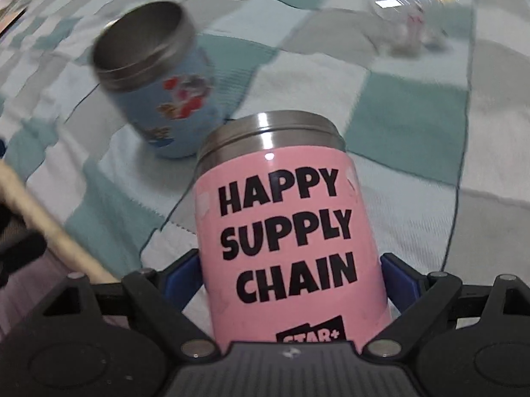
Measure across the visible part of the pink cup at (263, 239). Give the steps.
True size ≈ 6.1 cm
Endpoints: (199, 251), (367, 221)
Size in pixels = sqrt((367 - 199)^2 + (251 - 221)^2) = 171 px
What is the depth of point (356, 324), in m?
0.09
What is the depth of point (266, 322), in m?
0.09
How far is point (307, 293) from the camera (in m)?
0.09
